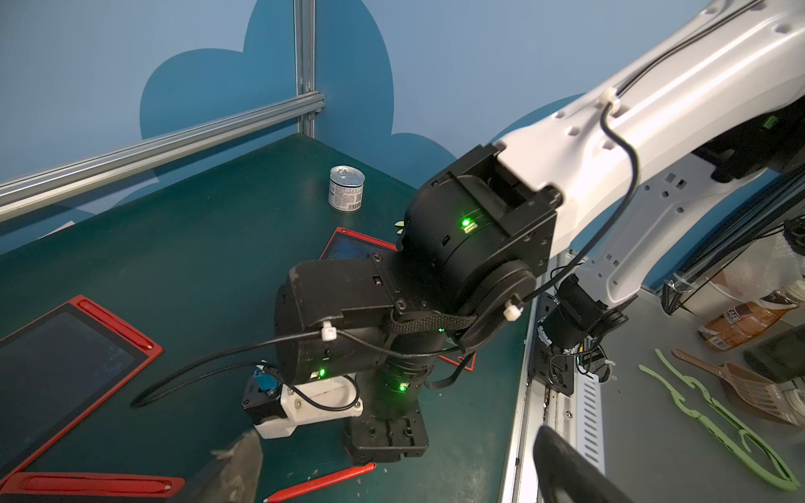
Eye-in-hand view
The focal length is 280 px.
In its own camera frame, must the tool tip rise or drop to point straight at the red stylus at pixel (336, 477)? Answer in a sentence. Aiming the end effector at the red stylus at pixel (336, 477) requires, in the camera image, a move down.
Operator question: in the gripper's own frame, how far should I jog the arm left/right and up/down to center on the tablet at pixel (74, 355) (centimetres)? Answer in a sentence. The in-plane displacement from the gripper axis to the tablet at pixel (74, 355) amounts to 36.8 cm to the left and 13.2 cm down.
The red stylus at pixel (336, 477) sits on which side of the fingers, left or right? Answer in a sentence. The side of the gripper that the red stylus at pixel (336, 477) is on is the left.
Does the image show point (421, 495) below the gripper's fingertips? Yes.
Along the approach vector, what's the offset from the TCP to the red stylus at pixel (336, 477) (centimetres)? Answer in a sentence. The approach-axis offset between the TCP and the red stylus at pixel (336, 477) is 11.6 cm.
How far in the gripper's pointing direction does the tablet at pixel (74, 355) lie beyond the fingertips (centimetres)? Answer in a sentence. The forward distance from the fingertips along the approach axis to the tablet at pixel (74, 355) is 18.5 cm.
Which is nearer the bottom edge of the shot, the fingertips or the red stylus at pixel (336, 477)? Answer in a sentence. The red stylus at pixel (336, 477) is nearer the bottom of the shot than the fingertips.
